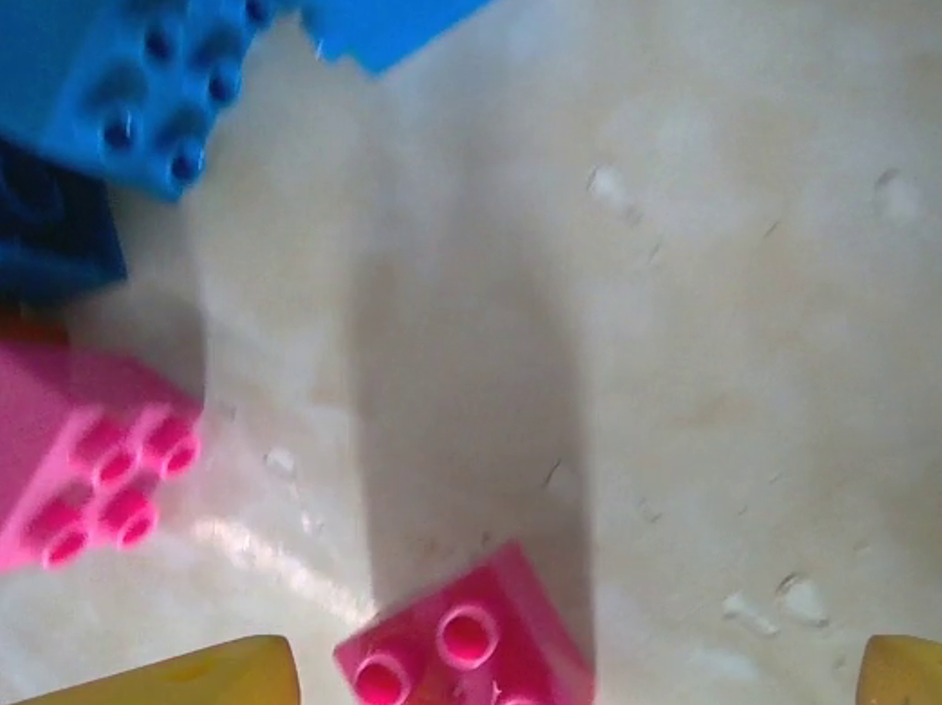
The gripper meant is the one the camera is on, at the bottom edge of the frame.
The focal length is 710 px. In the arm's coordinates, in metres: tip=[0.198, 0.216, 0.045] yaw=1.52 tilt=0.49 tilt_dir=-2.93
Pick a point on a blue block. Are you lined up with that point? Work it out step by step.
Blue block: pixel (58, 247)
Spot straight below the gripper: (604, 602)
Error right in the image ≈ -0.097 m
Error up in the image ≈ 0.064 m
Image right, in the arm's axes = (cos(yaw), sin(yaw)) = (cos(1.52), sin(1.52)) = (0.051, 0.999)
Image up, in the arm's axes = (-sin(yaw), cos(yaw)) = (-0.999, 0.051)
Move = error right × image right + error up × image up = -0.097 × (0.051, 0.999) + 0.064 × (-0.999, 0.051) = (-0.069, -0.094) m
Target = tip + move = (0.198, 0.216) + (-0.069, -0.094) = (0.129, 0.122) m
Length of the move = √((-0.069)² + (-0.094)²) = 0.117 m
Lined up (within 0.02 m)? 0.117 ≥ 0.02, so no
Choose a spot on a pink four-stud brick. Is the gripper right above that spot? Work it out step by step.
Pink four-stud brick: pixel (471, 684)
Spot straight below the gripper: (604, 602)
Error right in the image ≈ -0.020 m
Error up in the image ≈ -0.009 m
Image right, in the arm's axes = (cos(yaw), sin(yaw)) = (cos(1.52), sin(1.52)) = (0.051, 0.999)
Image up, in the arm's axes = (-sin(yaw), cos(yaw)) = (-0.999, 0.051)
Move = error right × image right + error up × image up = -0.020 × (0.051, 0.999) + (-0.009) × (-0.999, 0.051) = (0.008, -0.020) m
Target = tip + move = (0.198, 0.216) + (0.008, -0.020) = (0.206, 0.196) m
Length of the move = √(0.008² + (-0.020)²) = 0.022 m
Lined up (within 0.02 m)? 0.022 ≥ 0.02, so no
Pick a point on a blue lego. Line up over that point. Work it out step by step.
Blue lego: pixel (376, 13)
Spot straight below the gripper: (604, 602)
Error right in the image ≈ -0.037 m
Error up in the image ≈ 0.101 m
Image right, in the arm's axes = (cos(yaw), sin(yaw)) = (cos(1.52), sin(1.52)) = (0.051, 0.999)
Image up, in the arm's axes = (-sin(yaw), cos(yaw)) = (-0.999, 0.051)
Move = error right × image right + error up × image up = -0.037 × (0.051, 0.999) + 0.101 × (-0.999, 0.051) = (-0.103, -0.032) m
Target = tip + move = (0.198, 0.216) + (-0.103, -0.032) = (0.095, 0.184) m
Length of the move = √((-0.103)² + (-0.032)²) = 0.108 m
Lined up before moving (within 0.02 m)? 0.108 ≥ 0.02, so no
